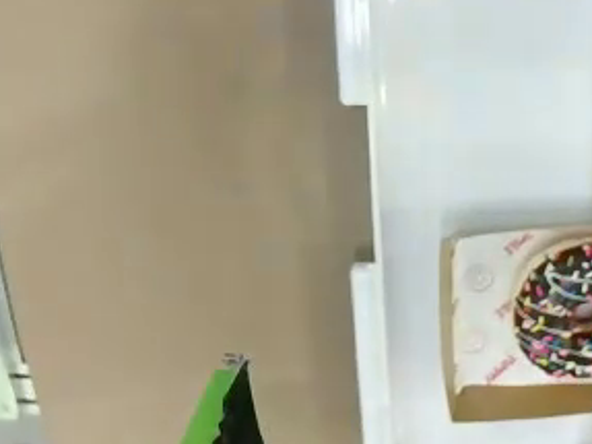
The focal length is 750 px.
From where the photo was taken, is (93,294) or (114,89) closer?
(114,89)

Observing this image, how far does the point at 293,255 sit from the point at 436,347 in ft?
0.367

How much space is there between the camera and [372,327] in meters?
0.468

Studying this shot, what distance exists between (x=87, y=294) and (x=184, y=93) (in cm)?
15.9

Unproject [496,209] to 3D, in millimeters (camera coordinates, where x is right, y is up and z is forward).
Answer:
(123, 7, 450)

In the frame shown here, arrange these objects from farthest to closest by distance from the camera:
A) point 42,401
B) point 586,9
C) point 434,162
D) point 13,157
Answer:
point 42,401
point 13,157
point 434,162
point 586,9

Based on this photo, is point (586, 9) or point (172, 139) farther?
point (172, 139)

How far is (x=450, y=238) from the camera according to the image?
455 mm

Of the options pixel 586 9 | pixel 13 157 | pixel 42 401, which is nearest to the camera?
pixel 586 9

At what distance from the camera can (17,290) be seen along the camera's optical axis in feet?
1.708

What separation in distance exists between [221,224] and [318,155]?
0.257ft

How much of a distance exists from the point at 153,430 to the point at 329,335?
15.7 cm

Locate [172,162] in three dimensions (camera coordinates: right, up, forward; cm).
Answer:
(-8.0, 3.7, 47.4)

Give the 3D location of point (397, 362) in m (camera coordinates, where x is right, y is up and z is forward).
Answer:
(0.065, -0.093, 0.488)

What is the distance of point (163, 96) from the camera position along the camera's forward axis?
0.461 metres

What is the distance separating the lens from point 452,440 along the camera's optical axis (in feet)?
1.652

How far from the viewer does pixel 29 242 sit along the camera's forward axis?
508mm

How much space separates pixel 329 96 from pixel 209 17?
0.087 metres

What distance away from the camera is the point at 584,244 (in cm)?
42.1

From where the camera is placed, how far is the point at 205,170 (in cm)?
47.2

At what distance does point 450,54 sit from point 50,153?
267mm

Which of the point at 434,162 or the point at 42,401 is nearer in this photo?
the point at 434,162

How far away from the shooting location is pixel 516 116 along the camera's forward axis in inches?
16.89
